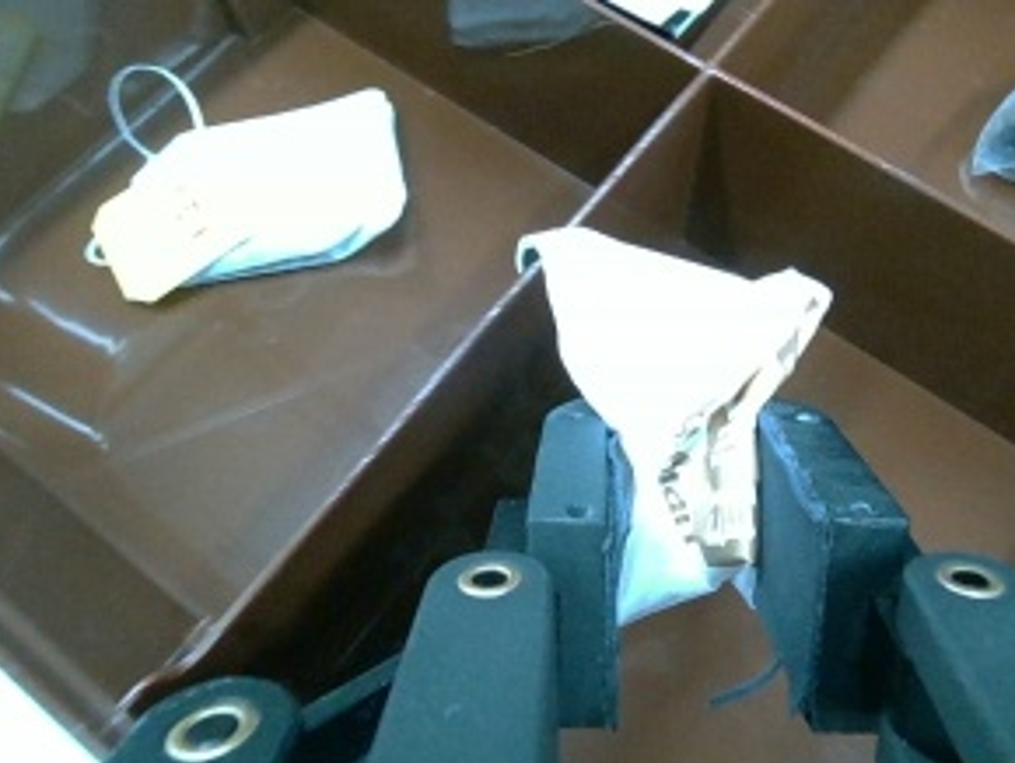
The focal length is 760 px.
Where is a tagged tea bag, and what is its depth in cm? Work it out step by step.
Position in the image: (267, 194)
Opposite edges: (132, 183), (400, 212)
Size in the image = sqrt((400 - 132)**2 + (212 - 183)**2) = 270 px
Real size ~ 6.0 cm
Depth = focal length * real size / size in the image = 760 * 6.0 / 270 = 16.9 cm
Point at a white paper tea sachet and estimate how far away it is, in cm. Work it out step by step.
Position in the image: (684, 337)
Opposite edges: (669, 258), (755, 561)
Size in the image = sqrt((755 - 669)**2 + (561 - 258)**2) = 315 px
Real size ~ 3.9 cm
Depth = focal length * real size / size in the image = 760 * 3.9 / 315 = 9.4 cm
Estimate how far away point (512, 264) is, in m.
0.17
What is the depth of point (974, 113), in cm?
18.3
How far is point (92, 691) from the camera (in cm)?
8.4
